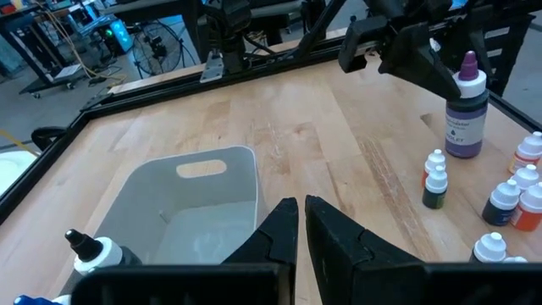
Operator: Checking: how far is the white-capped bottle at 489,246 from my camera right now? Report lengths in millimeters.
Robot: Somewhere near 191mm.
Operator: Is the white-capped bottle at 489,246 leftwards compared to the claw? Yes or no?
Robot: No
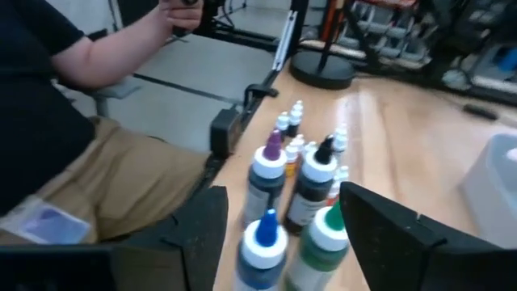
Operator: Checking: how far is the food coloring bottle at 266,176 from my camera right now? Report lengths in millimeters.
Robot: Somewhere near 222mm.
